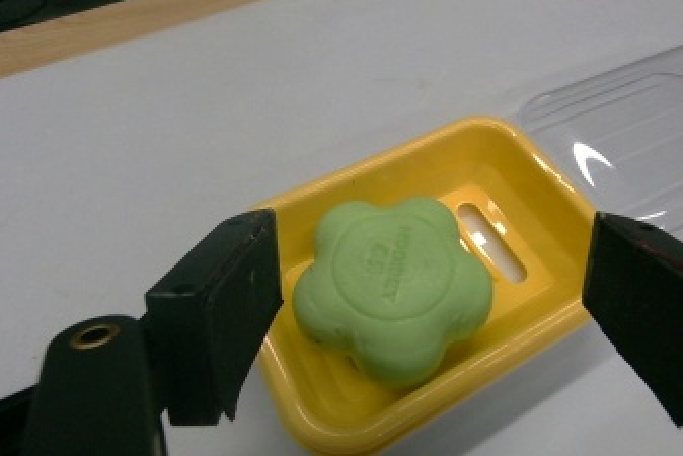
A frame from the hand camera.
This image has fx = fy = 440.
In the real world, how wide is the lumpy green soap bar (inches)? Just the number.
Answer:
2.4
Check which of the lumpy green soap bar and the yellow tray is farther from the camera.
Answer:
yellow tray
Please estimate how far the lumpy green soap bar @ (x=394, y=290) lies from the yellow tray @ (x=473, y=165). [inches] Just the number.
Answer:
3.3
